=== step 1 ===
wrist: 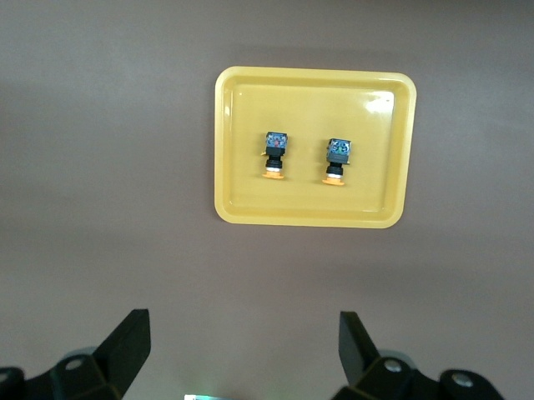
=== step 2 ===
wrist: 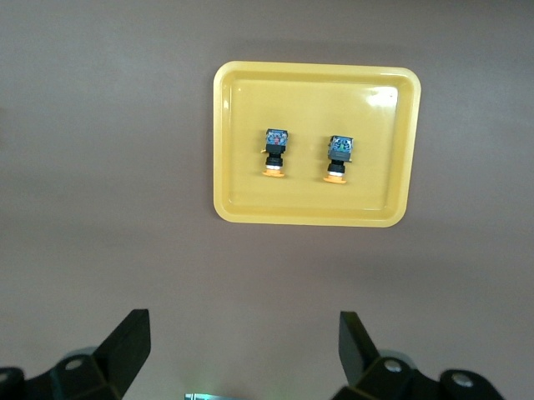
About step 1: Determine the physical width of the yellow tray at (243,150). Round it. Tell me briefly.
roughly 33 centimetres
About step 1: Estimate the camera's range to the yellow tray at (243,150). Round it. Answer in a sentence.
I'd estimate 58 centimetres.
